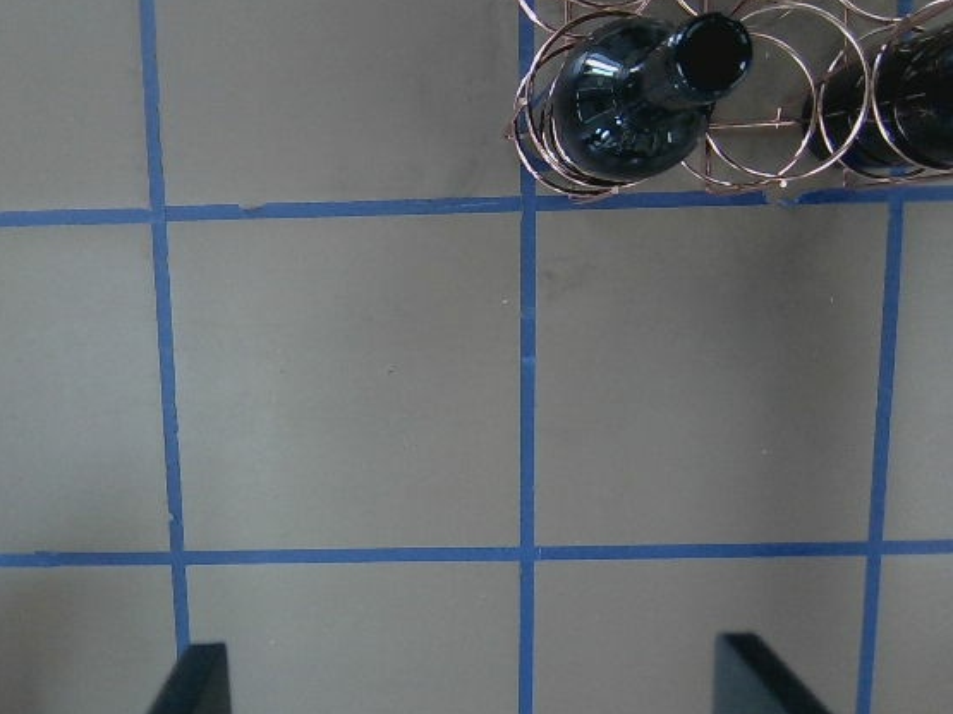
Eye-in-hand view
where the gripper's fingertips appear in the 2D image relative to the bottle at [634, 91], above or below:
below
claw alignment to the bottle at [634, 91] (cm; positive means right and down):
7.9, -15.3
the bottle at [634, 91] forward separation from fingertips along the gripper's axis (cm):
17.5
